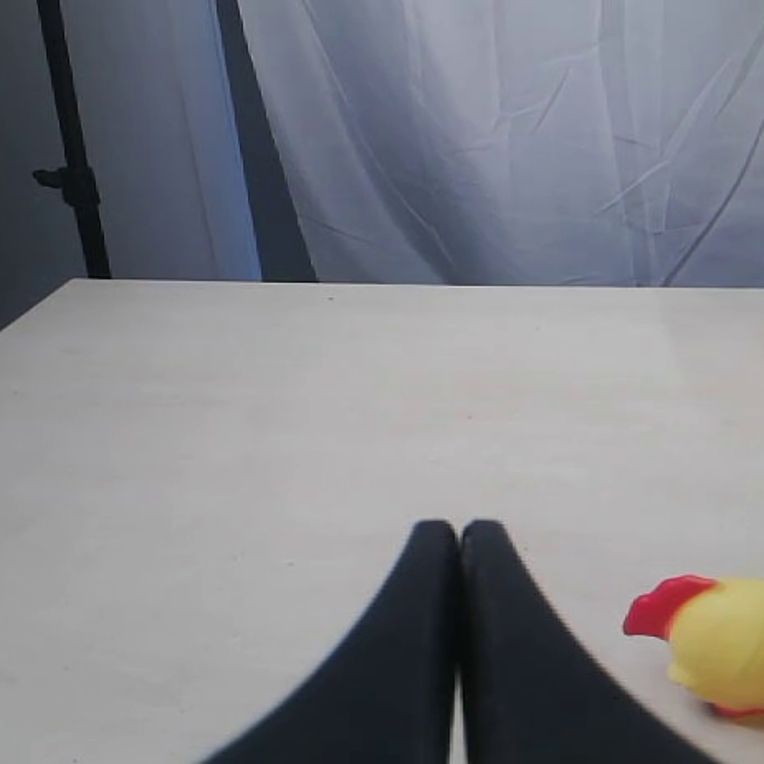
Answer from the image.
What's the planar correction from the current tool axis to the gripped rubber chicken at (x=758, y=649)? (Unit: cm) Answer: The alignment correction needed for the gripped rubber chicken at (x=758, y=649) in the gripper frame is 10.8 centimetres right and 12.9 centimetres down.
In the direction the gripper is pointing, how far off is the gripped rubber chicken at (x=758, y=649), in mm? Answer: I'd say 139 millimetres.
